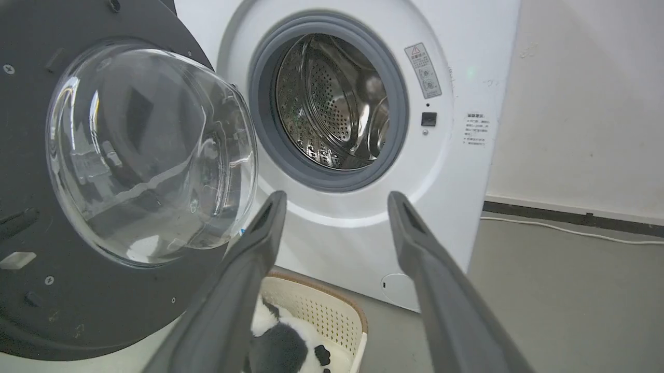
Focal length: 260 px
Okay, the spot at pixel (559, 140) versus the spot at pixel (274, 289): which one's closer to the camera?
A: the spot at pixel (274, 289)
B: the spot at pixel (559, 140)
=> A: the spot at pixel (274, 289)
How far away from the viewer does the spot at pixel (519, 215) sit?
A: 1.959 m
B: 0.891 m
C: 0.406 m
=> B: 0.891 m
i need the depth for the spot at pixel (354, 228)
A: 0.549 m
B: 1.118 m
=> A: 0.549 m
